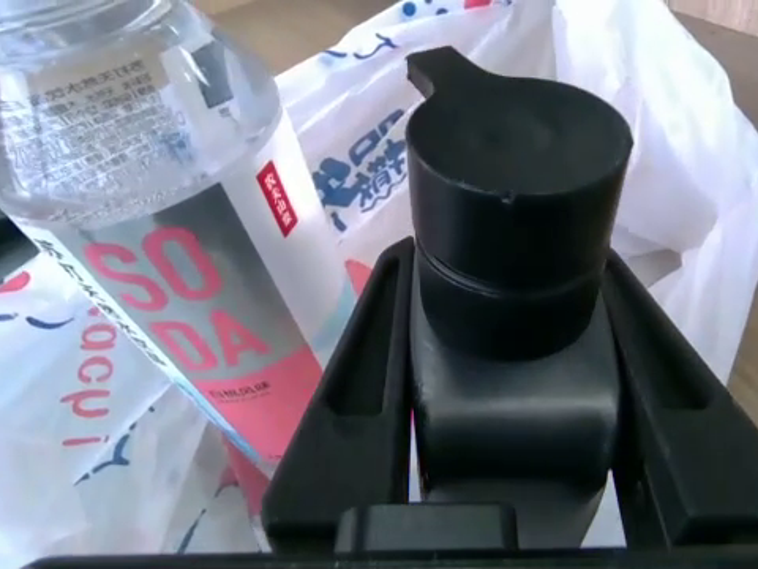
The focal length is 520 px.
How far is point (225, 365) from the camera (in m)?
0.117
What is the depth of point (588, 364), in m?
0.084
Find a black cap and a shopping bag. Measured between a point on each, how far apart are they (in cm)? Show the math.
Black cap: pixel (520, 141), depth ~ 7.2 cm
Shopping bag: pixel (611, 46), depth ~ 21.6 cm
Gap in the image plane ~ 9.7 cm
Depth gap = 21.6 - 7.2 = 14.4 cm
Distance = sqrt(gap in the image plane**2 + depth gap**2) = sqrt(9.7**2 + 14.4**2) = 17.4 cm
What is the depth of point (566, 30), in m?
0.228
